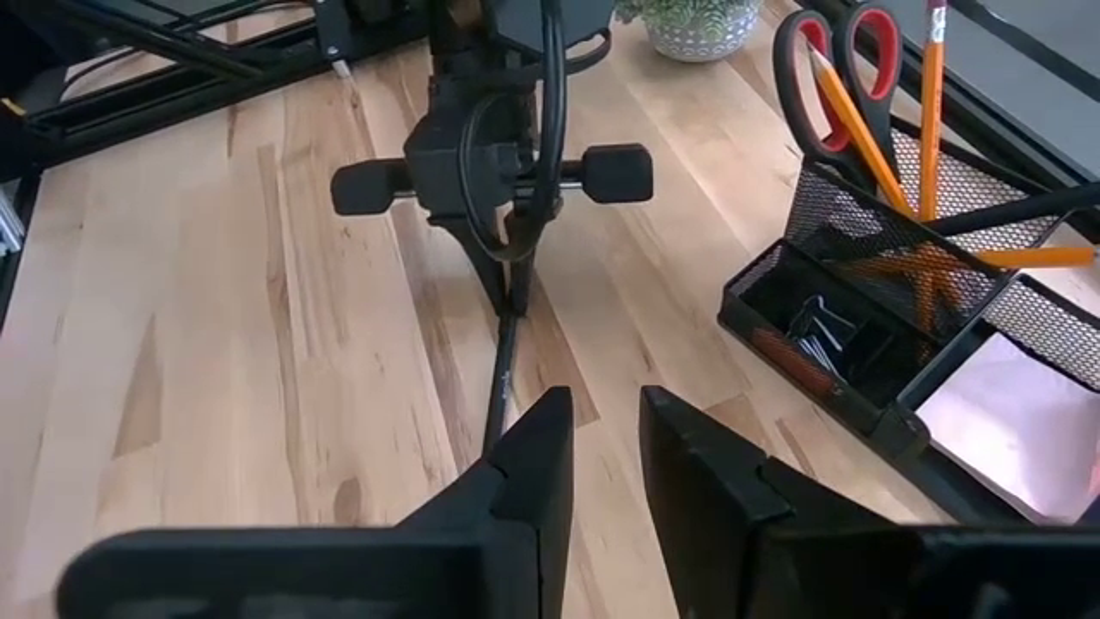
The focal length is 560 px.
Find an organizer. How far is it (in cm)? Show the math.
Location: (849, 263)
Opposite edges: (885, 454), (935, 235)
Apparent size = sqrt((935 - 885)^2 + (454 - 235)^2) = 225 px
Physical size ≈ 11.1 cm
Depth = focal length * physical size / apparent size = 560 * 11.1 / 225 = 27.6 cm
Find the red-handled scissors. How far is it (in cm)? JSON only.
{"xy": [831, 148], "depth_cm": 26.8}
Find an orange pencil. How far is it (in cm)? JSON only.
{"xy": [934, 31], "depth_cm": 24.3}
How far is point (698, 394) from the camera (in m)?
0.321
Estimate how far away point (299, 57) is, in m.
0.537
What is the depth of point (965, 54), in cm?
169.5
